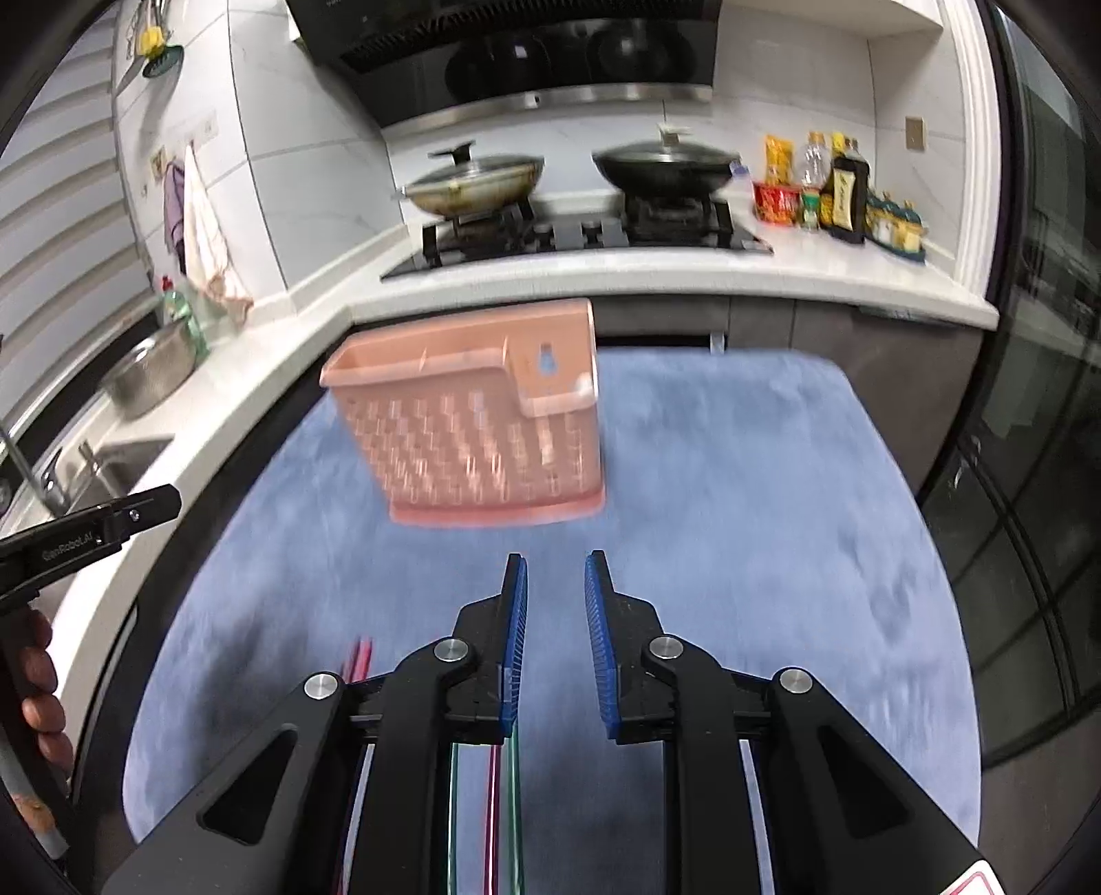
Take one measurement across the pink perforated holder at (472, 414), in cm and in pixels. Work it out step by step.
True size ≈ 16.5 cm
Opposite edges: (453, 315), (473, 525)
Size in the image = √((473 − 453)² + (525 − 315)²) = 211 px
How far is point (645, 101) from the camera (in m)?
0.800
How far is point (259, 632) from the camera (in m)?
0.278
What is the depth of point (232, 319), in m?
0.721
